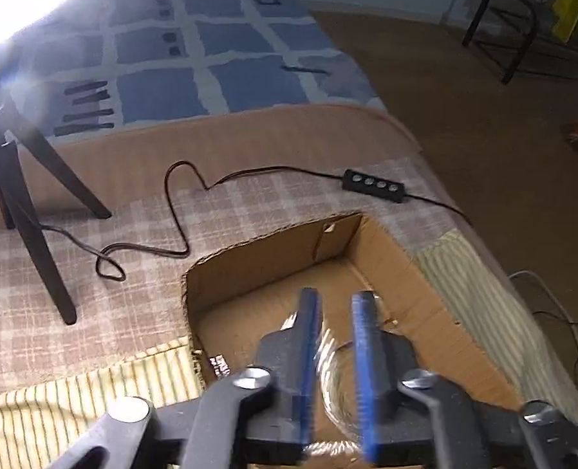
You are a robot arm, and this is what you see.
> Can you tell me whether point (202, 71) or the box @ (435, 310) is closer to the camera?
box @ (435, 310)
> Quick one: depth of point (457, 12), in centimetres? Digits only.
170.0
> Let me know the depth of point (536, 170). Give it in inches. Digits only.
43.7
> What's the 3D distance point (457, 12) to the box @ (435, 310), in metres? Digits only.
2.007
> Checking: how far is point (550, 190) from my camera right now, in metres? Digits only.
1.062
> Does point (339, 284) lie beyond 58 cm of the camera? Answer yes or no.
no
